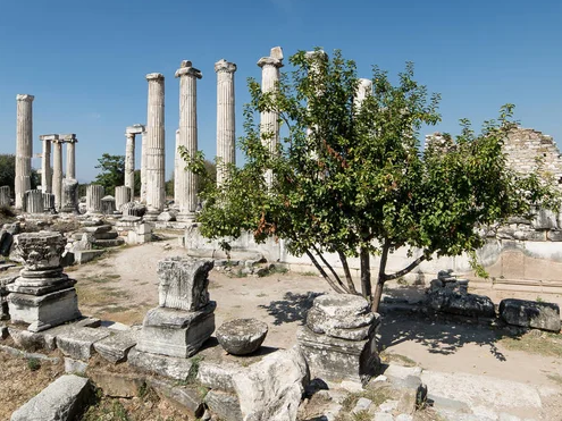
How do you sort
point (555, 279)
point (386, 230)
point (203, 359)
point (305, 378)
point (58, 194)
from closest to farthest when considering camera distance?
point (305, 378), point (203, 359), point (386, 230), point (555, 279), point (58, 194)

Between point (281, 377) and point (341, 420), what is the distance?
663 mm

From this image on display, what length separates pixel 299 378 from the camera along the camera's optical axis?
363 centimetres

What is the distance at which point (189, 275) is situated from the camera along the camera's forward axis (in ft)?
15.8

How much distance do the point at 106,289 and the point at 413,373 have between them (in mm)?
8368

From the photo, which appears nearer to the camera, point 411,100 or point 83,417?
point 83,417

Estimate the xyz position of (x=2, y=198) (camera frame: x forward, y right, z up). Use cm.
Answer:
(2676, -1811, 81)

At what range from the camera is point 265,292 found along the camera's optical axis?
406 inches

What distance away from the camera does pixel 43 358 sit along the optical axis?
5.30 metres

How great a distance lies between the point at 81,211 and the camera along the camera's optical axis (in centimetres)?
3027

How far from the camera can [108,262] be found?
13.7 metres

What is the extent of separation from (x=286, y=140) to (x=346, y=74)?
1328 mm

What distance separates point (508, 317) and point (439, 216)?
336cm

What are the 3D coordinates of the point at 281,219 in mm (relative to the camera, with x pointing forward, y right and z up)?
(6206, 1, -139)

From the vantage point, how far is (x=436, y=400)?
175 inches

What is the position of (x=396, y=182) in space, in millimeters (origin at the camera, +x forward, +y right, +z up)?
(5308, 1502, 367)

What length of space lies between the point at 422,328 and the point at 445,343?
2.50 feet

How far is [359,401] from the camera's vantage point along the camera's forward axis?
3900mm

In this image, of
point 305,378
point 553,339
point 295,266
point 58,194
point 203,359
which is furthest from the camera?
point 58,194

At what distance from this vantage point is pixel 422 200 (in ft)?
18.1

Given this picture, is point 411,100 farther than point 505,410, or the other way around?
point 411,100

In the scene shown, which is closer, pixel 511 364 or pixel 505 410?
pixel 505 410

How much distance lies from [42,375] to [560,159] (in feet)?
61.2
